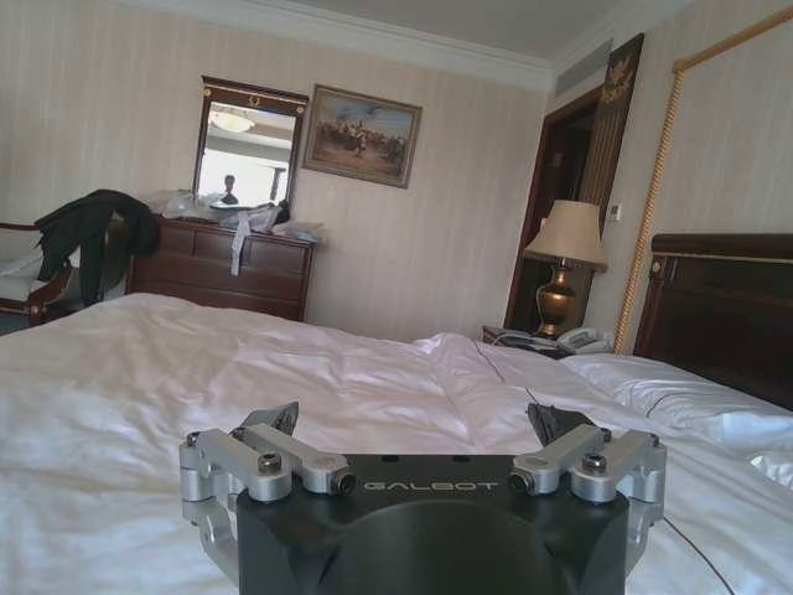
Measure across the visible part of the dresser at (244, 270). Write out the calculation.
Real size ≈ 101.1 cm
Opposite edges: (154, 255), (308, 282)
Size in pixels = sqrt((308 - 154)^2 + (282 - 255)^2) = 156 px
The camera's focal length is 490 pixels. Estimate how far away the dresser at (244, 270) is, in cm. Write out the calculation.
Distance from the camera = focal length * real size / size in pixels = 490 * 101.1 / 156 = 317.6 cm
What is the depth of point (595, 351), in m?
2.227
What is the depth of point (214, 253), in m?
3.177
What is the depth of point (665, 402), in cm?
140.5
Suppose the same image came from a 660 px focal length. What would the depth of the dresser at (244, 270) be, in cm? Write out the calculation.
Distance from the camera = focal length * real size / size in pixels = 660 * 101.1 / 156 = 427.7 cm
